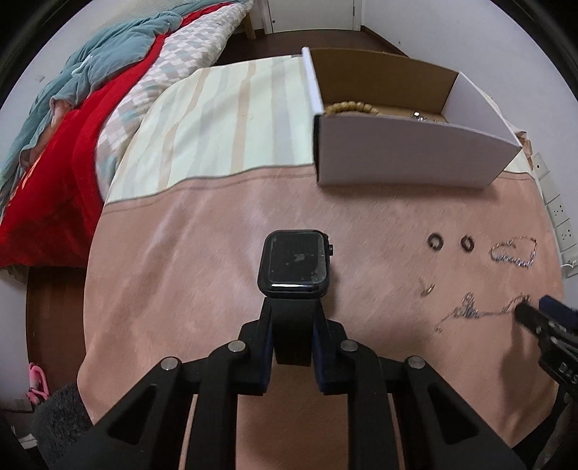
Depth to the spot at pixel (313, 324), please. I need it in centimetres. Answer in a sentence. The z-distance from the camera to the spot at pixel (313, 324) is 9.9 cm.
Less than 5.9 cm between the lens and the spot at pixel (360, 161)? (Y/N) N.
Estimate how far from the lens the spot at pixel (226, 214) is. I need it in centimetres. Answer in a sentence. The spot at pixel (226, 214) sits 16.8 cm from the camera.
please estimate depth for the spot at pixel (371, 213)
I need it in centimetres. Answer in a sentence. The depth of the spot at pixel (371, 213) is 15.9 cm.
